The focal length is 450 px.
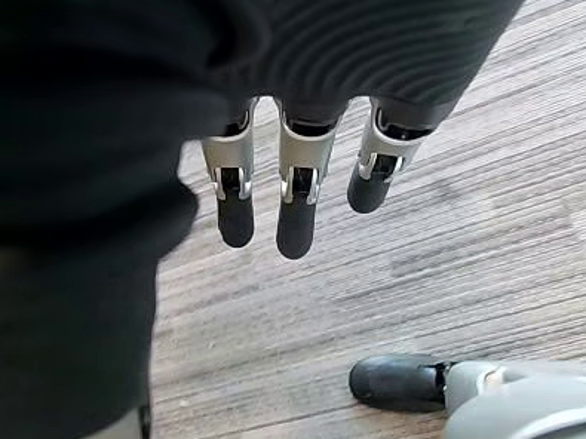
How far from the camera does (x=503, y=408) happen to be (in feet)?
0.545

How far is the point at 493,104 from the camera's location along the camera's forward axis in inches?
22.56

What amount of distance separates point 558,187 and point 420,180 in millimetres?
147

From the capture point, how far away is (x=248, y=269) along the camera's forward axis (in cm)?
59.9

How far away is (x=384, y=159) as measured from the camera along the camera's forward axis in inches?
5.82

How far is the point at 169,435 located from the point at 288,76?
607 millimetres

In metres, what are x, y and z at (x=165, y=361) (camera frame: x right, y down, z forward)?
(-0.178, 0.199, 0.597)

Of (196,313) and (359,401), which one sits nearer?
(359,401)

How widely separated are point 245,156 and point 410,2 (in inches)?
3.01

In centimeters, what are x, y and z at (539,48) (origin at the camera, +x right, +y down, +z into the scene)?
(29.5, -20.4, 57.6)

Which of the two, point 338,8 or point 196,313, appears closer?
point 338,8

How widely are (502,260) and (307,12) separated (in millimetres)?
521

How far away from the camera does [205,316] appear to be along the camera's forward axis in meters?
0.598

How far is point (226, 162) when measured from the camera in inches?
5.21

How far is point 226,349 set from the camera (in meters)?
0.578

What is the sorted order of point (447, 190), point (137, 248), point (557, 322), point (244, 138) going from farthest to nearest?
1. point (447, 190)
2. point (557, 322)
3. point (244, 138)
4. point (137, 248)

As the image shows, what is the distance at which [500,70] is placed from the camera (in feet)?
1.908

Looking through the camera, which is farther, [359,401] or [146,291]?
[359,401]

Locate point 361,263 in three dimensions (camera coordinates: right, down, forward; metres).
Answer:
(0.085, 0.056, 0.561)

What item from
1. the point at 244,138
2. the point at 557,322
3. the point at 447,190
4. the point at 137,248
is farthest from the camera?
the point at 447,190

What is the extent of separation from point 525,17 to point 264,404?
58.1 centimetres

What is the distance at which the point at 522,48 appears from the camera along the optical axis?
0.582m

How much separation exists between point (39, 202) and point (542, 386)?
0.195 meters
